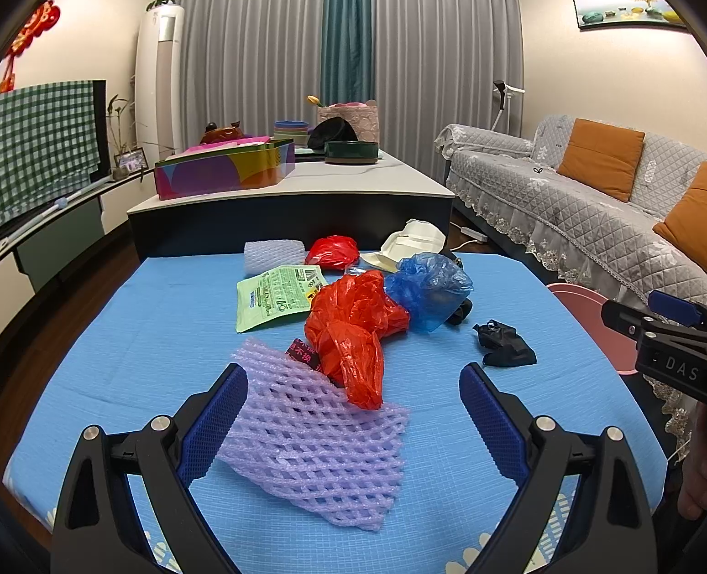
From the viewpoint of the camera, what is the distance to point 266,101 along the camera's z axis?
1768 mm

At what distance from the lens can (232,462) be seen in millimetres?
131

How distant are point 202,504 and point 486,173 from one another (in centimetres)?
146.2

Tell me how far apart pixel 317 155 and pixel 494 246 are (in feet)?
3.097

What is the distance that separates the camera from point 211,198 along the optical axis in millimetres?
393

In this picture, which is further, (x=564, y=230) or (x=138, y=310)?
(x=564, y=230)

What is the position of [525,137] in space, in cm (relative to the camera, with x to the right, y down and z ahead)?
(147.9, -129.8, 184.0)

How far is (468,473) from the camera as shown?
156mm

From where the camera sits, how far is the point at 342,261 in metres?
0.386

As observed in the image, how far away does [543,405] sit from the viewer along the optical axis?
0.650 feet

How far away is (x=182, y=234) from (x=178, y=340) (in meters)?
0.241

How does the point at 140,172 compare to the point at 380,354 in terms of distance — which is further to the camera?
the point at 140,172

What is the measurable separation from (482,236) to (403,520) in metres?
1.365

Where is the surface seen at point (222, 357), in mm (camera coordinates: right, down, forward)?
(-130, 70, 251)

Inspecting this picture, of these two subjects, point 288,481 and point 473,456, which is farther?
point 473,456

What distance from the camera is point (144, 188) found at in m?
1.341

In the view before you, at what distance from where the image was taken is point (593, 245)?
22.41 inches

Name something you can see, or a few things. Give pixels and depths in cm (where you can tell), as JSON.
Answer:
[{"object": "purple foam net", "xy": [309, 442]}, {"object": "red bag", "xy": [354, 328], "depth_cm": 21.6}]
